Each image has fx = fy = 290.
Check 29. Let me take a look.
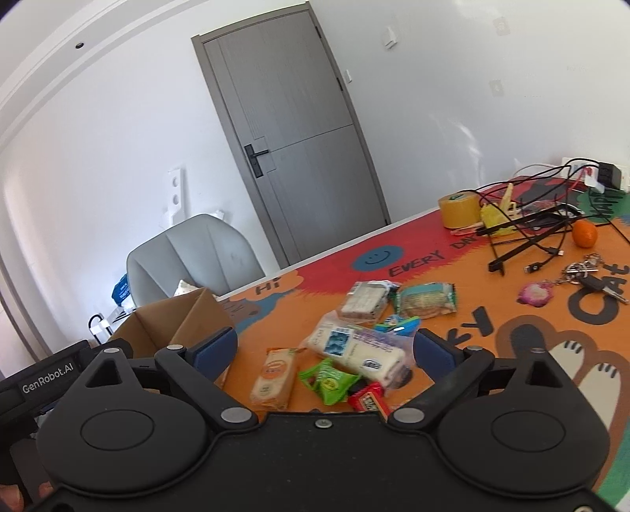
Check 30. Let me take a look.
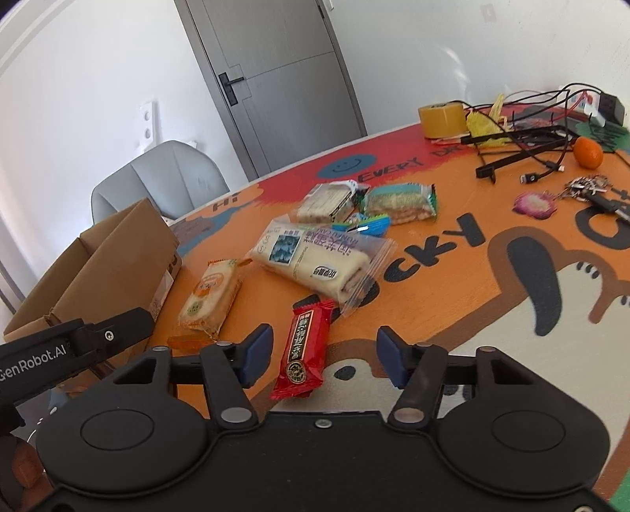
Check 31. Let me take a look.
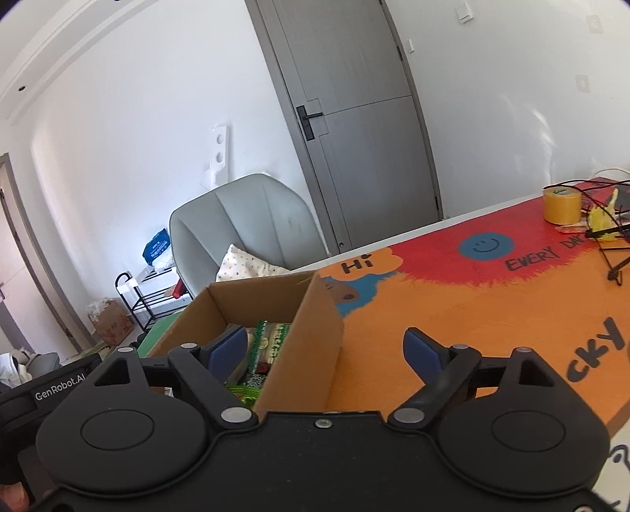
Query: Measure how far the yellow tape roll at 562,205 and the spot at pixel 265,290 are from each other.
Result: 48.7 cm
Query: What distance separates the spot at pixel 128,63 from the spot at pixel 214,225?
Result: 169.5 cm
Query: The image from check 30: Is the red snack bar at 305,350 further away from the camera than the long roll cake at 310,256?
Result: no
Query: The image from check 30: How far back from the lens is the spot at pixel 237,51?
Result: 142.1 cm
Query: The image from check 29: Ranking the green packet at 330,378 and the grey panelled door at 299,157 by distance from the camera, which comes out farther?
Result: the grey panelled door
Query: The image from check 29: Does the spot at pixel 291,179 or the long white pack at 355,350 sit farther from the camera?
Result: the spot at pixel 291,179
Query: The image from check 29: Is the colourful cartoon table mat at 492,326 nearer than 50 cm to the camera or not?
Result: yes
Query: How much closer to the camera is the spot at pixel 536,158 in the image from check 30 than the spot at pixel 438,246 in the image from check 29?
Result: 20.4 cm
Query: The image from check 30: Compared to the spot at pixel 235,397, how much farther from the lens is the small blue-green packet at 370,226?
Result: 15.9 cm
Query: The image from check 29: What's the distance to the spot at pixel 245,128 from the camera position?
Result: 174.5 cm
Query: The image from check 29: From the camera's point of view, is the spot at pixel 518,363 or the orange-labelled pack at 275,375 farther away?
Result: the orange-labelled pack at 275,375
